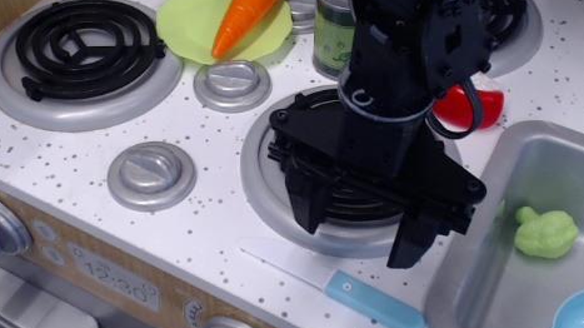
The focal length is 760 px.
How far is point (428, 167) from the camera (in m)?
0.339
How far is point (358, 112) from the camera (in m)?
0.301
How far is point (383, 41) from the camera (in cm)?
28.0
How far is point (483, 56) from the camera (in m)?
0.294
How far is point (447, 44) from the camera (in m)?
0.286
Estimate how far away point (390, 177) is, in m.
0.334
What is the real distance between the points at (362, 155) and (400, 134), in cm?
2.7
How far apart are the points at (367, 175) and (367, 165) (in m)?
0.005
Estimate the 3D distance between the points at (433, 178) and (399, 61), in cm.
7.8
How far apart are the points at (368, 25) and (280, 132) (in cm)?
9.2
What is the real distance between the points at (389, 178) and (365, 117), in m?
0.046
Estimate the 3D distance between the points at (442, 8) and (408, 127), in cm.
7.1
